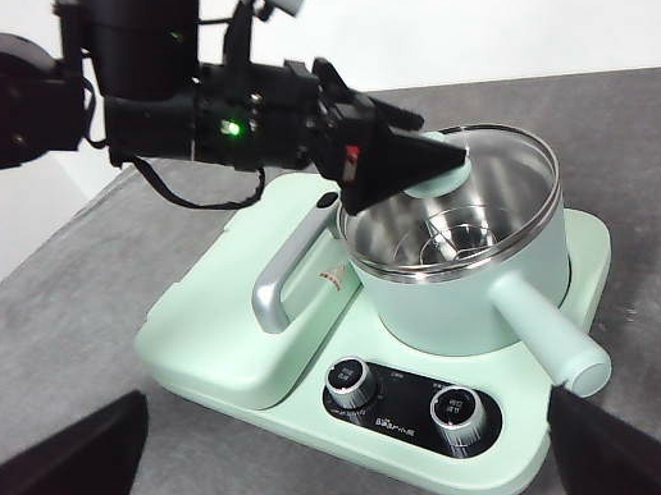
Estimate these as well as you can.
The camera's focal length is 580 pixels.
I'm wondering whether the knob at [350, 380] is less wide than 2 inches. yes
